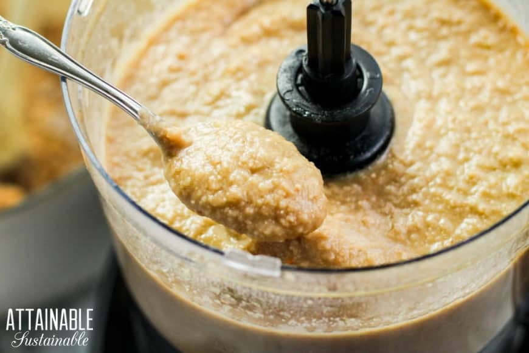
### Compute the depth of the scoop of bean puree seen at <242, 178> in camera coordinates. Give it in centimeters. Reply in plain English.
The estimated depth of the scoop of bean puree seen at <242, 178> from the camera is 36.7 cm.

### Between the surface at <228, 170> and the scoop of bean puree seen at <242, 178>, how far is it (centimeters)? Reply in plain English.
A string stretched from the scoop of bean puree seen at <242, 178> to the surface at <228, 170> would measure 0.5 cm.

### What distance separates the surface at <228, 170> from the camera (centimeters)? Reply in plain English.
Along the camera's viewing axis, the surface at <228, 170> is 36.8 cm out.

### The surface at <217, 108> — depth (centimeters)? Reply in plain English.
The range from the camera to the surface at <217, 108> is 42.9 cm.

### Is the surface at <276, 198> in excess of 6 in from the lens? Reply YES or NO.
YES

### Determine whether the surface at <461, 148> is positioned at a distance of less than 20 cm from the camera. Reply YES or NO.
NO

